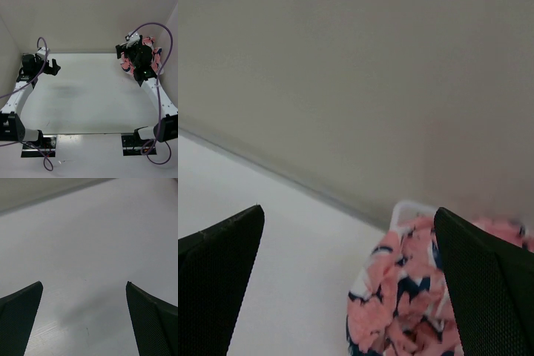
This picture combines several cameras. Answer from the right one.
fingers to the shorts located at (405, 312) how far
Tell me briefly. I'd put it at 0.28 m.
